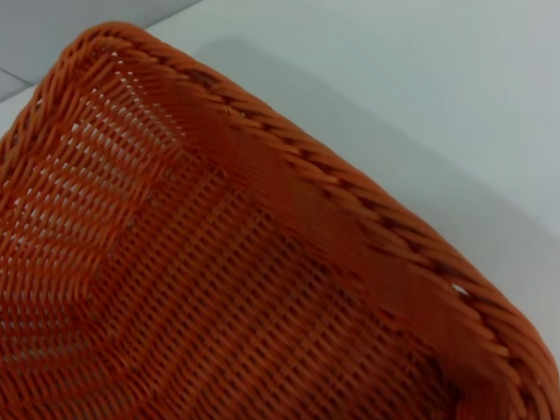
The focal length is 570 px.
How much is the distance from the surface at [401, 163] to the surface at [349, 54], in centimetres? Answer in JSON.
Answer: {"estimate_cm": 7.6}
For this image, is the surface at [401, 163] less than 10 centimeters away from the camera? Answer in JSON.
Answer: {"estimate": false}
Please report the distance between the lens and the surface at [271, 24]. Report lengths in centimetres. Answer in JSON.
Answer: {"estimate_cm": 35.9}
